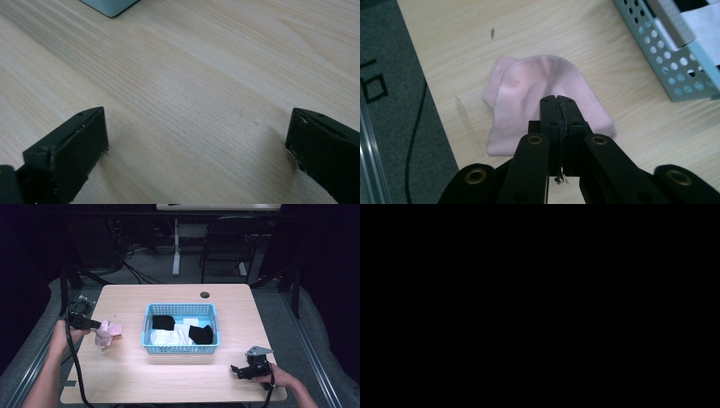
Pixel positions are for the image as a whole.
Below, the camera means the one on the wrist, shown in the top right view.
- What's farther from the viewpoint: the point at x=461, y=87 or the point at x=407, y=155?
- The point at x=407, y=155
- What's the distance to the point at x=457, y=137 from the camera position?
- Around 244 mm
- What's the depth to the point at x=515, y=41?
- Around 264 mm
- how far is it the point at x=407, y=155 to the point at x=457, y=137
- Around 833 mm
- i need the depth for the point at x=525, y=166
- Around 60 mm
